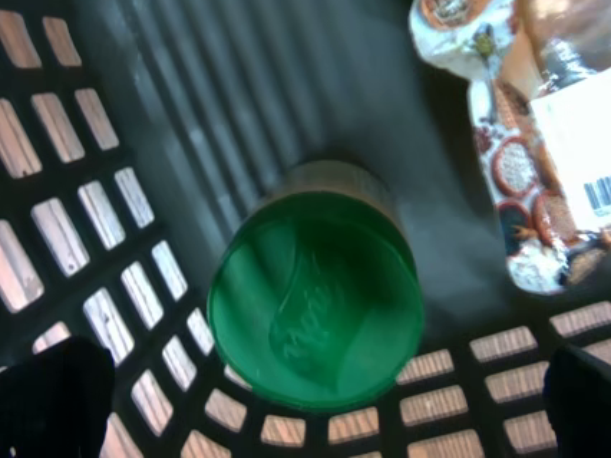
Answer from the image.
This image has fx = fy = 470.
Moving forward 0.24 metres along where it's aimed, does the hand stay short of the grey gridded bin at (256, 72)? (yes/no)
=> No.
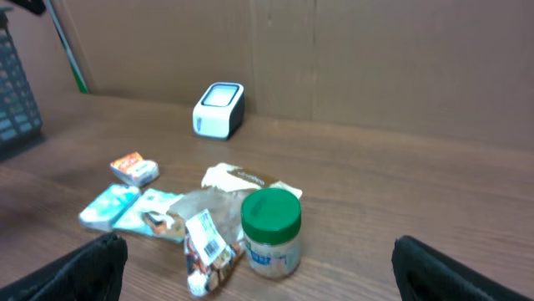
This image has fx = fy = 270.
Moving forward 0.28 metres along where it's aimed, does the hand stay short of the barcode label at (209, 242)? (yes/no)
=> No.
